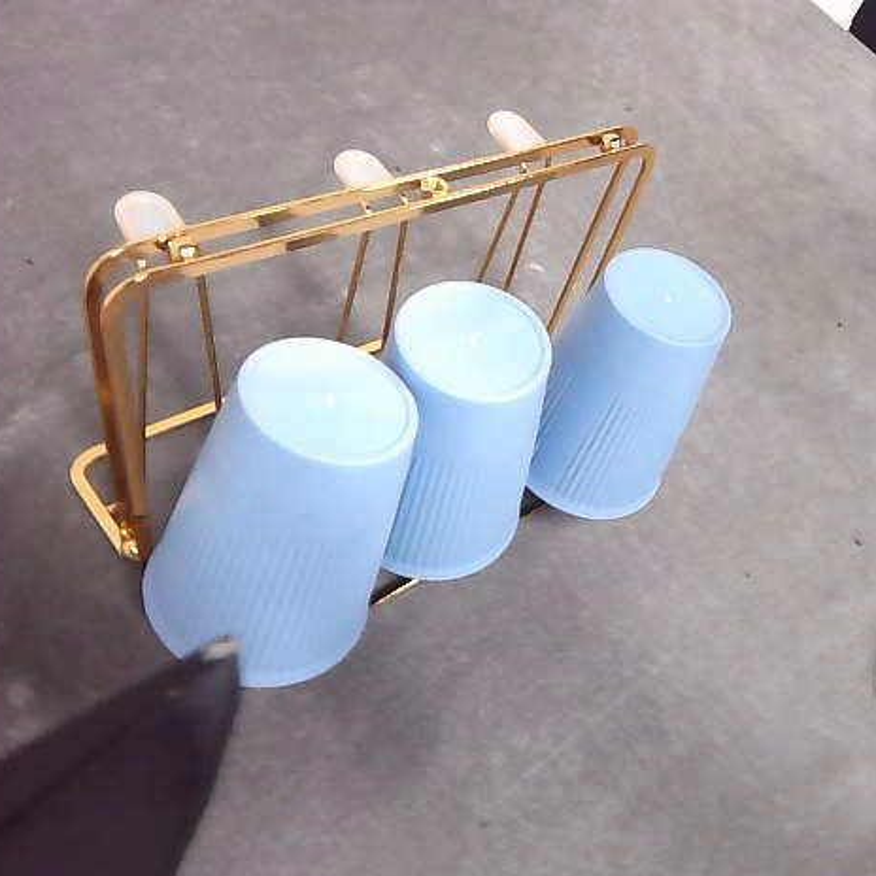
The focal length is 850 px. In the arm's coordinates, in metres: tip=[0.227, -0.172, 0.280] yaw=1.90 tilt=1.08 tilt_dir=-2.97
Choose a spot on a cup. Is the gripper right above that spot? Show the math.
Cup: pixel (265, 561)
Where the gripper would land: below the picture
Gap right in the picture ≈ -0.059 m
Gap up in the picture ≈ 0.091 m
Picture right, in the arm's axes = (cos(yaw), sin(yaw)) = (cos(1.90), sin(1.90)) = (-0.323, 0.946)
Picture up, in the arm's axes = (-sin(yaw), cos(yaw)) = (-0.946, -0.323)
Move = gap right × picture right + gap up × picture up = -0.059 × (-0.323, 0.946) + 0.091 × (-0.946, -0.323) = (-0.067, -0.085) m
Target = tip + move = (0.227, -0.172) + (-0.067, -0.085) = (0.160, -0.257) m
Distance to move = √((-0.067)² + (-0.085)²) = 0.108 m
Lined up (within 0.02 m)? 0.108 ≥ 0.02, so no
